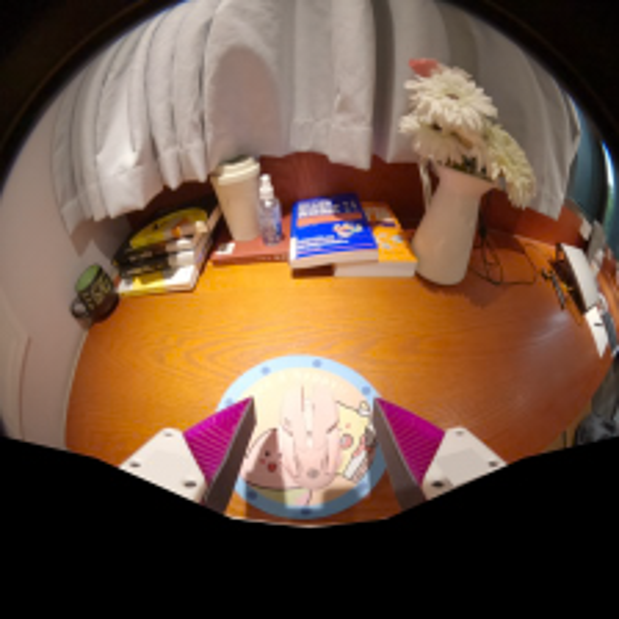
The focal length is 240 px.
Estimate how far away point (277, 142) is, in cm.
35.5
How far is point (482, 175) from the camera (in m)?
0.218
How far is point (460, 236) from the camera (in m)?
0.330
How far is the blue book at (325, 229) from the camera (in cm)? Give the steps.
True size ≈ 14.1 cm
Edges: (291, 233), (368, 226)
Apparent size = √((368 − 291)² + (233 − 226)²) = 77 px
Distance from the camera = focal length × true size ÷ apparent size = 240 × 14.1 ÷ 77 = 43.9 cm
